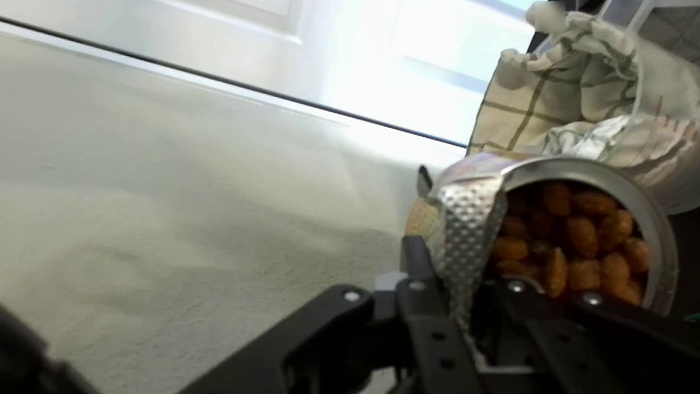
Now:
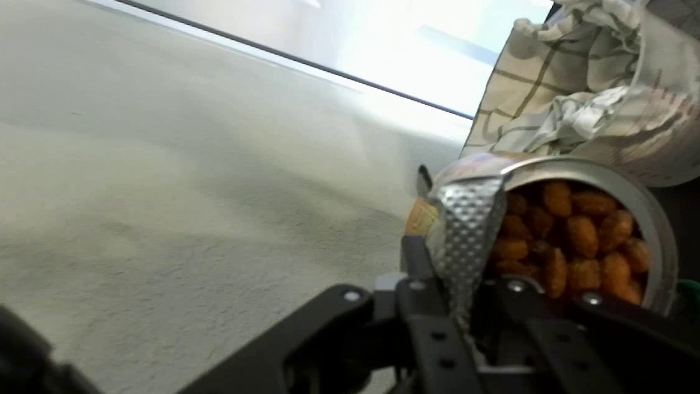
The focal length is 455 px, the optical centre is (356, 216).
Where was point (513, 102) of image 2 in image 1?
[505, 133]
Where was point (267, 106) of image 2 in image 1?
[251, 146]
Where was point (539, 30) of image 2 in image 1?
[527, 60]
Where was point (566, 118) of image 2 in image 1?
[565, 151]
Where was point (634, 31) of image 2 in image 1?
[628, 57]
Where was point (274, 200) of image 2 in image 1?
[261, 248]
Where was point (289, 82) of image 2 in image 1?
[273, 120]
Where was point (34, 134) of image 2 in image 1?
out of view
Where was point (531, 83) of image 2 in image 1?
[523, 113]
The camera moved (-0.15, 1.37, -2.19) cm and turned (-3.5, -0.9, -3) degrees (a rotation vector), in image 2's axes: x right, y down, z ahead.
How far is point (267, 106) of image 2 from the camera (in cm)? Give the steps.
Same point in image 1: (251, 146)
Lens distortion: small
Corrected for the turn = (251, 146) rotated by (3.5, 0.9, 3) degrees = (262, 112)
Parallax in y = 112 - 106 = 6 px, too small to triangulate
Depth ~ 64.3 cm
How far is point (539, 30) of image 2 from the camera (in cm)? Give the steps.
Same point in image 1: (527, 60)
Lens distortion: small
Corrected for the turn = (527, 60) rotated by (3.5, 0.9, 3) degrees = (548, 37)
Parallax in x = 548 - 539 = 9 px, too small to triangulate
Depth ~ 34.9 cm
